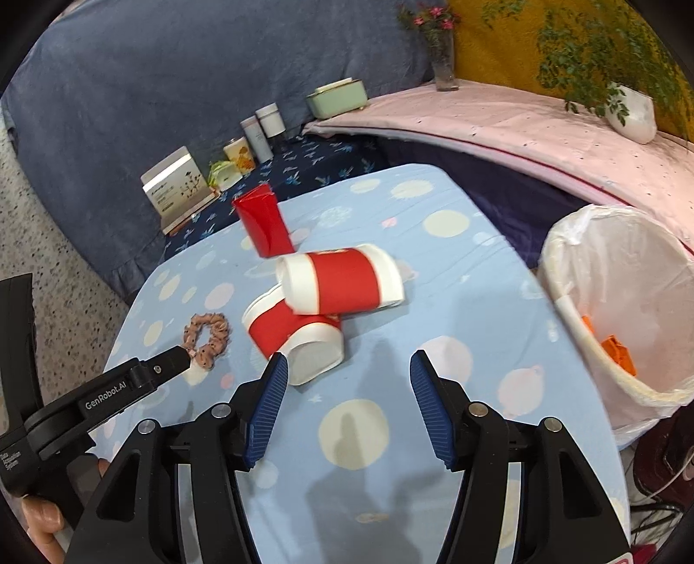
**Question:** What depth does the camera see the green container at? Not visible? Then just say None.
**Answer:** 73.5 centimeters

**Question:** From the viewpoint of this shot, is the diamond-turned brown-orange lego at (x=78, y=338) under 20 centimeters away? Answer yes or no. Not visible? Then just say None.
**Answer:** None

